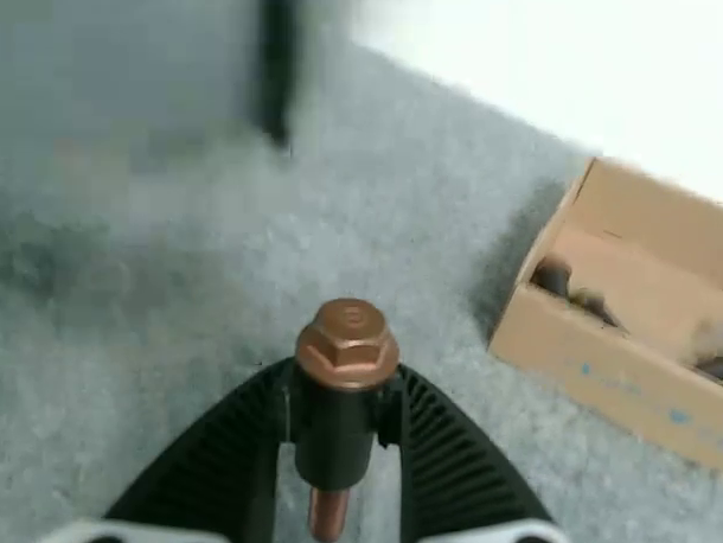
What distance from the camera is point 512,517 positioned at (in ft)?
0.264

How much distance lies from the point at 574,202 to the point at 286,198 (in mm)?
194

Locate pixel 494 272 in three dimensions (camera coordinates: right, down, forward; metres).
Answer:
(0.083, 0.000, 0.332)

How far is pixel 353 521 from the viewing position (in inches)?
8.48

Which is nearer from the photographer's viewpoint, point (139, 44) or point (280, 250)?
point (280, 250)

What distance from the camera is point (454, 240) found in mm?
350

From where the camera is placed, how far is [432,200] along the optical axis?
1.239ft

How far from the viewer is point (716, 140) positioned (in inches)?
15.37

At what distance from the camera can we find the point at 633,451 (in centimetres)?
25.4

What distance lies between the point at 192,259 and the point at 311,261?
67mm

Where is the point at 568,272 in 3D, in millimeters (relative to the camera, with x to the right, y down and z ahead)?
(122, 0, 313)

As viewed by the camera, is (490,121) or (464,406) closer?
(464,406)

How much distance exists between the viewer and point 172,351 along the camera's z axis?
263mm

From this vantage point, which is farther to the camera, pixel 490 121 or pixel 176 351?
pixel 490 121

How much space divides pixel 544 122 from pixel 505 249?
0.173 meters

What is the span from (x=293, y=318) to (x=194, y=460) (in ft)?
0.646

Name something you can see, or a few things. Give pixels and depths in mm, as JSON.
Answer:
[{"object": "black sleeve", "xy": [333, 430], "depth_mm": 110}, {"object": "copper bolt", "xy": [347, 339], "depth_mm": 103}]

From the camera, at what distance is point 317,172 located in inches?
15.12
